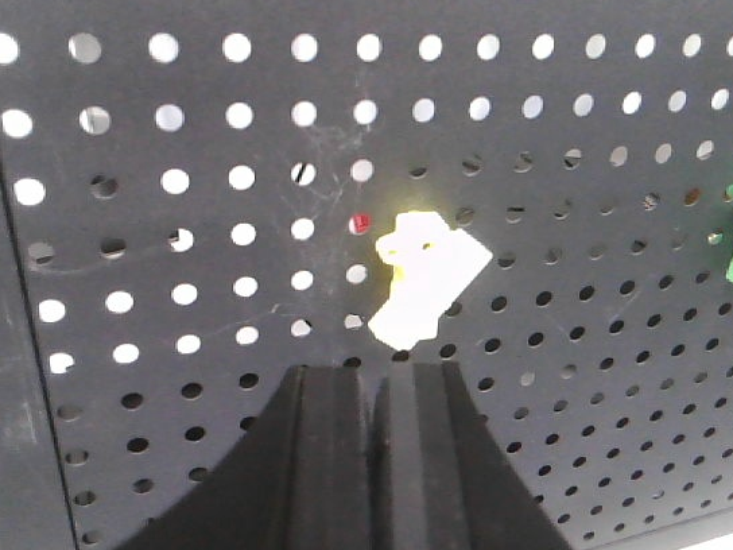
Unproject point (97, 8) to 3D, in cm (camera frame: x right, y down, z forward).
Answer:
(-5.8, -5.8, 14.2)

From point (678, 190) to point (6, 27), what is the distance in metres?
0.19

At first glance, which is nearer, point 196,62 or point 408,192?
point 196,62

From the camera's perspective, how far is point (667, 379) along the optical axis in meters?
0.26

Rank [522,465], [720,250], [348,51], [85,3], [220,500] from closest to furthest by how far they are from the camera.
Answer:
[220,500] → [85,3] → [348,51] → [720,250] → [522,465]

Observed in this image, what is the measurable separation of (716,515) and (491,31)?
0.27 m

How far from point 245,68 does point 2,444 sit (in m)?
0.12

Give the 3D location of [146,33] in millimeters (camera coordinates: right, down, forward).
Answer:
(-49, -54, 147)

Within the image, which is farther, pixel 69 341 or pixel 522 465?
pixel 522 465

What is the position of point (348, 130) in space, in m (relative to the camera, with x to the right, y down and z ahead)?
(-0.005, -0.038, 0.171)

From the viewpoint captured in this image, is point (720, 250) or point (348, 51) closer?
point (348, 51)

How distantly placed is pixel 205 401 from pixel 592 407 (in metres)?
0.14

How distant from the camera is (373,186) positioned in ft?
0.59

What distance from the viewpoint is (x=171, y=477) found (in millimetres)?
207

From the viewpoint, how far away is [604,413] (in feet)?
0.83

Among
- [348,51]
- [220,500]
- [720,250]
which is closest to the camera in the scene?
[220,500]

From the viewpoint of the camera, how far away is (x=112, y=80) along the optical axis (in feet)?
0.49

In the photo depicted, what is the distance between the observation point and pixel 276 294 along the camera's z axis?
0.19 metres

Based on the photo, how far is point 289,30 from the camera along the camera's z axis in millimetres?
155

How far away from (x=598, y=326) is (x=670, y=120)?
7.3cm

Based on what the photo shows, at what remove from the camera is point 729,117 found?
204 millimetres

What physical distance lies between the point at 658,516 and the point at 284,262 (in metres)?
0.22

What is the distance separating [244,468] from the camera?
0.08 m
